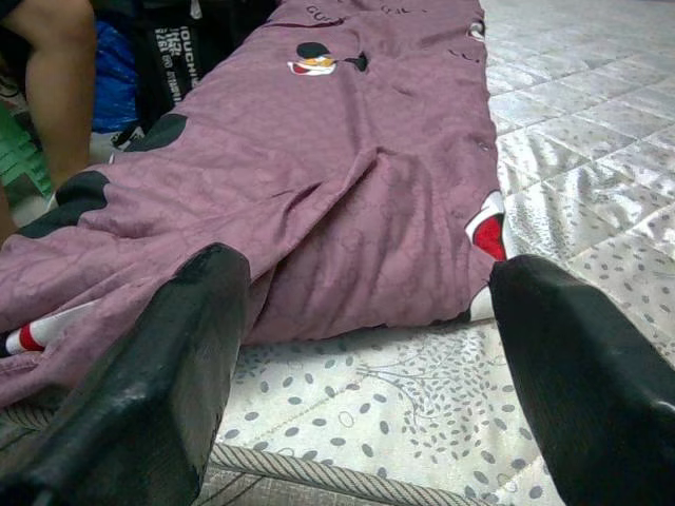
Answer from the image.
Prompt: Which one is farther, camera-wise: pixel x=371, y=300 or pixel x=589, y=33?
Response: pixel x=589, y=33

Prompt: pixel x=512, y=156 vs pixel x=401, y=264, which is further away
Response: pixel x=512, y=156

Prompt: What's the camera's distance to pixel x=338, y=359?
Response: 0.291 m

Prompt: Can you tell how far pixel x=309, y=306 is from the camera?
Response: 0.262 m

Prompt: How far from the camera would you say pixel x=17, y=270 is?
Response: 0.247 m

